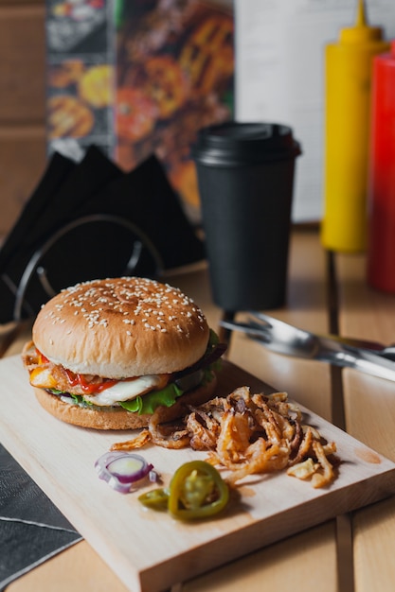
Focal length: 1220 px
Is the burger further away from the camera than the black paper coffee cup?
no
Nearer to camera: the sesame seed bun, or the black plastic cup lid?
sesame seed bun
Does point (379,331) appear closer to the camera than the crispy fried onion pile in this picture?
no
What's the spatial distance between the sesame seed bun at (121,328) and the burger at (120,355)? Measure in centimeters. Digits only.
2.1
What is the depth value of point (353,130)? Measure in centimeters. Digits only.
111.0
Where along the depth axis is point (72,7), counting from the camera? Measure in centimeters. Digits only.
123.0
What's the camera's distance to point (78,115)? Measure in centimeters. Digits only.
125.7
